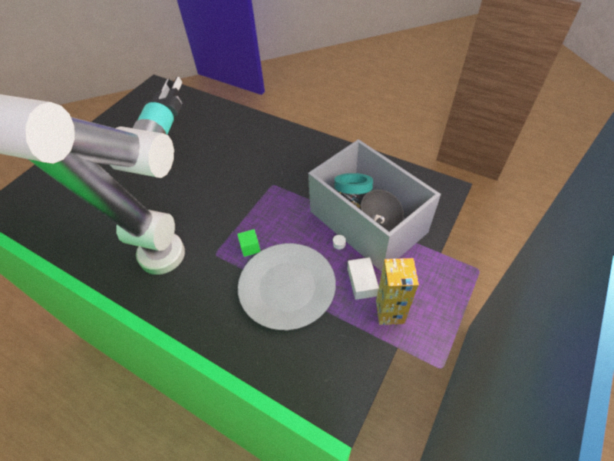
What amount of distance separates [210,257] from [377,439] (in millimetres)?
1093

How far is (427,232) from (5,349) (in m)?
2.07

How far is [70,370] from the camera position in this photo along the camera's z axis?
1.92 meters

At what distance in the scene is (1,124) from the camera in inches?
25.36

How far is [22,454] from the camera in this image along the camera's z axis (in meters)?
1.72

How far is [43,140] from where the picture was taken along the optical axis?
0.67m

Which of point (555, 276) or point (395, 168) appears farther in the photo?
point (395, 168)

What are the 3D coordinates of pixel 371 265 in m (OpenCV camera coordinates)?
(0.173, 0.094, 1.104)

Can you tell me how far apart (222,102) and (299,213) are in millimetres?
656

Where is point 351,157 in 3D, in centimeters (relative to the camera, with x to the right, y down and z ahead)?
(13.3, -21.9, 123.5)

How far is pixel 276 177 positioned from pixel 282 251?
31.2 cm

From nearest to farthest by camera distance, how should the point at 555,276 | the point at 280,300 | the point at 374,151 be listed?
the point at 555,276
the point at 280,300
the point at 374,151

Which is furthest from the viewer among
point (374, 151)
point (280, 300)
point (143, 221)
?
point (374, 151)

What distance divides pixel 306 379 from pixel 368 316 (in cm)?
22.7

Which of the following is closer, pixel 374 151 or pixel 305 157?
pixel 374 151

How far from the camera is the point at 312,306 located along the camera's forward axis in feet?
3.53

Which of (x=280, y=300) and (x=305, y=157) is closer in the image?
(x=280, y=300)

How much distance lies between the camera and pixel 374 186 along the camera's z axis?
4.194 feet

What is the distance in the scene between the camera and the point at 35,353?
1.98 meters

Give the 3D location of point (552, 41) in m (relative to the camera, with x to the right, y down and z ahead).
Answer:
(1.093, -0.837, 1.820)

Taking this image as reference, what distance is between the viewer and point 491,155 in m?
2.40

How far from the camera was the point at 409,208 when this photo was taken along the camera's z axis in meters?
1.20

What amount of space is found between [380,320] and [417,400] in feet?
3.14
